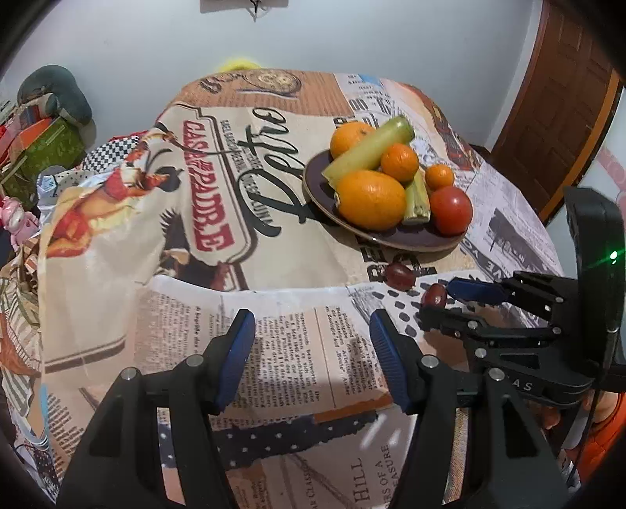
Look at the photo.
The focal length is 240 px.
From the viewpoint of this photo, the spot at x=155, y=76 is 75 centimetres away.
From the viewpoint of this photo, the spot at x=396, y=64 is 102 centimetres away.
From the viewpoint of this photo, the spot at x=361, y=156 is 22 centimetres away.
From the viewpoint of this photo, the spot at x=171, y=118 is 27 centimetres away.
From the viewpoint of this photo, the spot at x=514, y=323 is 18 centimetres away.
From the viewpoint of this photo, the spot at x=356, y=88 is 45 centimetres away.
